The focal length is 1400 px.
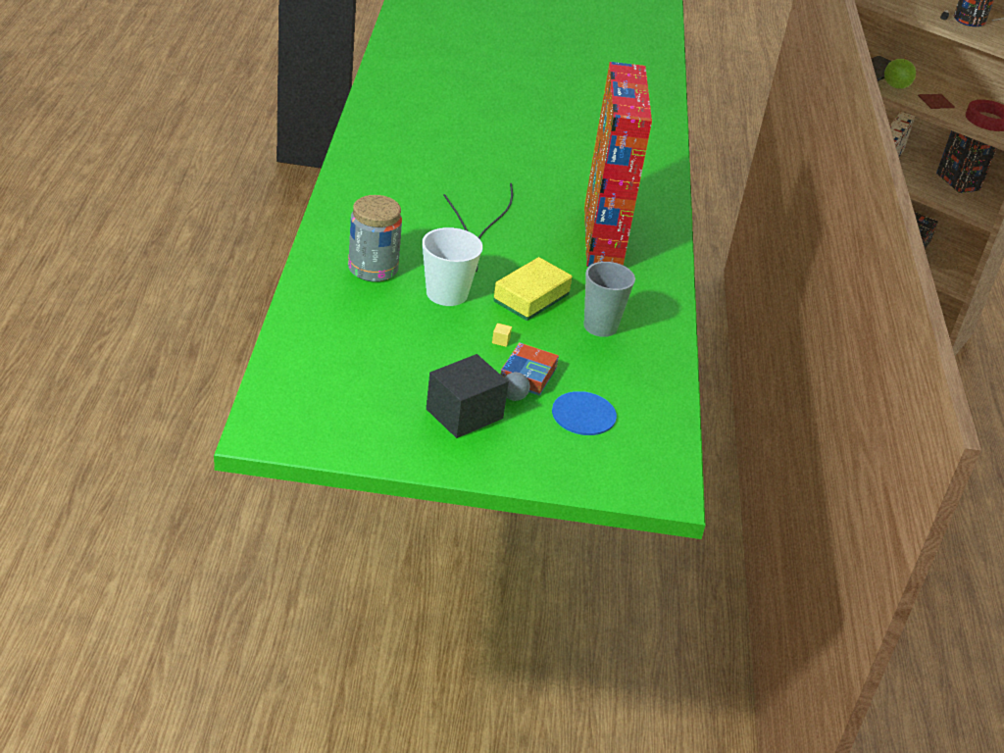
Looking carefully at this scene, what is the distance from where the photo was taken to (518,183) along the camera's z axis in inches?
95.27

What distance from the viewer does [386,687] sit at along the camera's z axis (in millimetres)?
2570

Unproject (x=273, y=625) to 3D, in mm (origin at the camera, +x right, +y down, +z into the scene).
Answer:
(-435, 473, 2655)

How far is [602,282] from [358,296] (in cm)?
36.9

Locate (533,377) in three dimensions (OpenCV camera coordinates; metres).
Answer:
(0.045, 0.002, 1.963)

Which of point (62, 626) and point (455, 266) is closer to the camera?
point (455, 266)

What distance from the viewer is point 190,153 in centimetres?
395.8

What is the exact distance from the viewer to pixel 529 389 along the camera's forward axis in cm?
197.2

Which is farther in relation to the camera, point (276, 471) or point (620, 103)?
point (620, 103)

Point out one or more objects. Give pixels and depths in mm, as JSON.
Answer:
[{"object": "box", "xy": [617, 163], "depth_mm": 2123}, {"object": "sponge", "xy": [532, 288], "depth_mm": 2112}]

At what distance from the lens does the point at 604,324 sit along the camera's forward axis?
208.0cm

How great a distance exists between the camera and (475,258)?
206.5 centimetres

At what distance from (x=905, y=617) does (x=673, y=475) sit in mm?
363

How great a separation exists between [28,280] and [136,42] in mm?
1329

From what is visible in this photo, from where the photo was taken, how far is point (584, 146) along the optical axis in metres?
2.550

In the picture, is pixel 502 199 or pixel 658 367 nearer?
pixel 658 367

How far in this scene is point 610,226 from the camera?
219.4 centimetres

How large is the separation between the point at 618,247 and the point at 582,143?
408 millimetres
